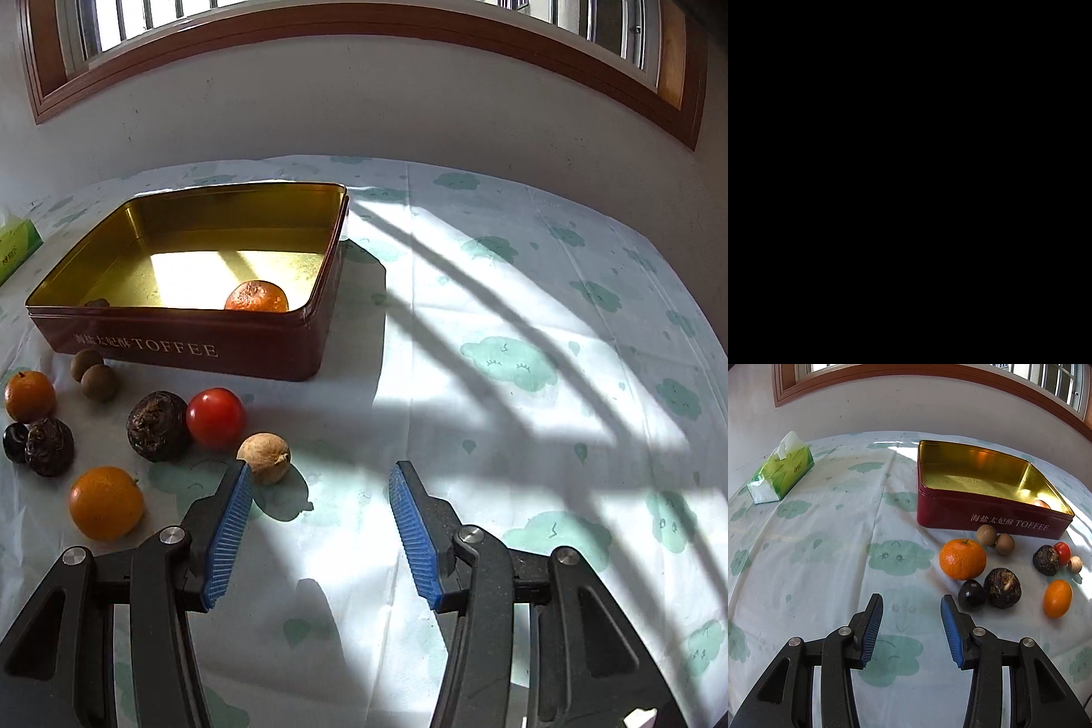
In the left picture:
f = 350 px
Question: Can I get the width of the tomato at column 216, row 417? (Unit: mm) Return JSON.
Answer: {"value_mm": 31}

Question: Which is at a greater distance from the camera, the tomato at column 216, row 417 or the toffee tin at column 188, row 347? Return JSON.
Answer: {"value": "toffee tin"}

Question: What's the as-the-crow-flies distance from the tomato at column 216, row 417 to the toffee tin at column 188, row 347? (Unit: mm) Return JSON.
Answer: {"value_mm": 55}

